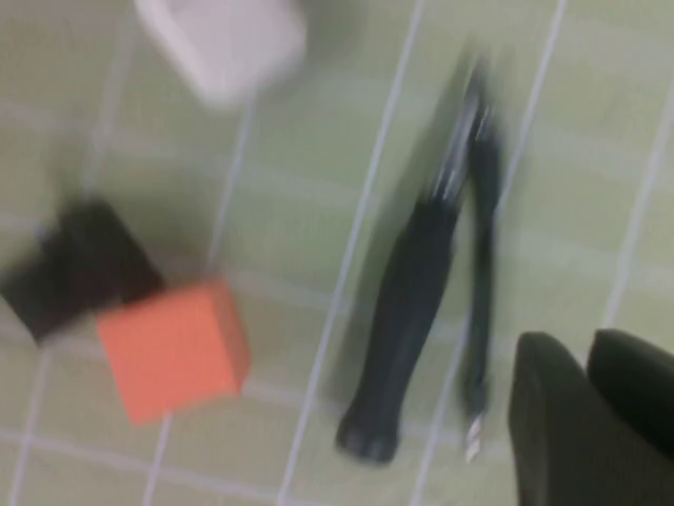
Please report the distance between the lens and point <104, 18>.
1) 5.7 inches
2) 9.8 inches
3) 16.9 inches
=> 2
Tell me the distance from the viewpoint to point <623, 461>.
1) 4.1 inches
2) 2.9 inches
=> 2
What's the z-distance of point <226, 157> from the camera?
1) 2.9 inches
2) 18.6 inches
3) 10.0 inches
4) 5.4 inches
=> 3
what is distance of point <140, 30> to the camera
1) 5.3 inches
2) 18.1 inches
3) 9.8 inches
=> 3
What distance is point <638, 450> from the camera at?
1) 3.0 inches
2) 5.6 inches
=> 1
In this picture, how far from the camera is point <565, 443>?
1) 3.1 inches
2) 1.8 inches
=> 1
